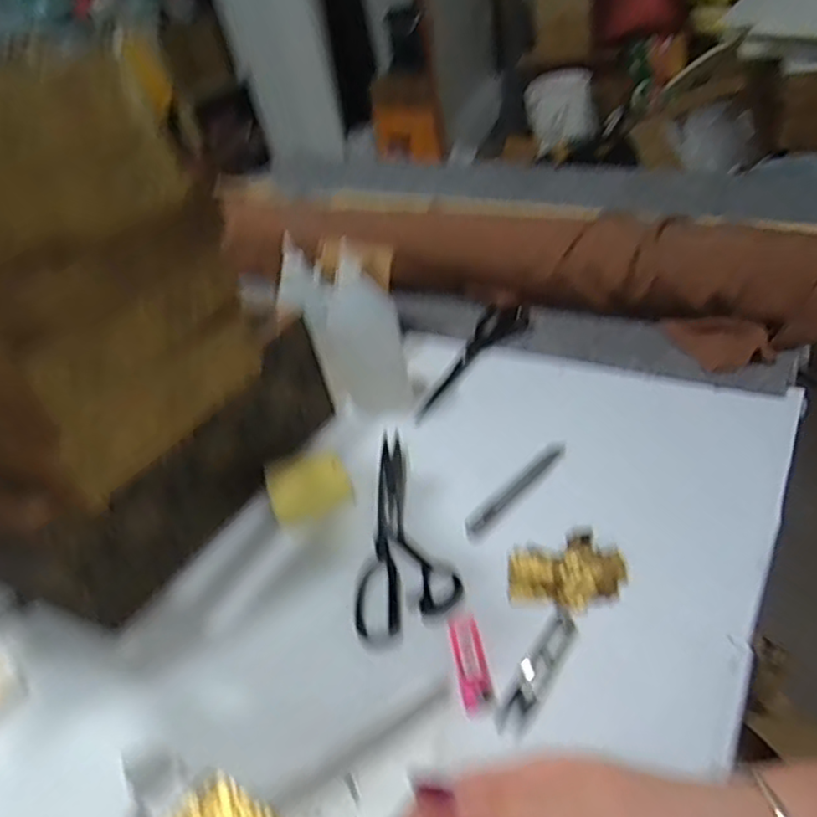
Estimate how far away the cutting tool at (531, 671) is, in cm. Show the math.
Edge pixels: (567, 610), (504, 732)
Real span across the line of sight ≈ 10.6 cm
Span in pixels = √((567 - 504)² + (732 - 610)²) = 137 px
Focal length ≈ 670 px
Depth = focal length × real span / span in pixels = 670 × 10.6 / 137 = 51.8 cm
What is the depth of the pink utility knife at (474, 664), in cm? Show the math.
Edge pixels: (455, 613), (479, 713)
Real span across the line of sight ≈ 8.0 cm
Span in pixels = √((479 - 455)² + (713 - 613)²) = 103 px
Depth = focal length × real span / span in pixels = 670 × 8.0 / 103 = 52.0 cm
